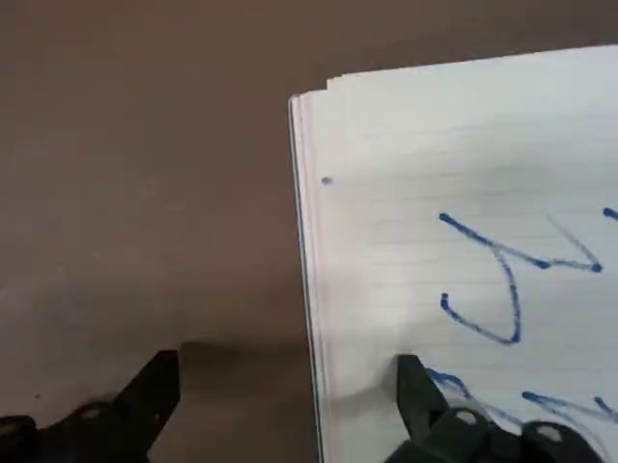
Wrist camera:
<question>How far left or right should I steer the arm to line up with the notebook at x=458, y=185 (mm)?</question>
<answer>61 millimeters right</answer>
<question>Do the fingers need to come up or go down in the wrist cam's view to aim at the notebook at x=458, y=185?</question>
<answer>up</answer>
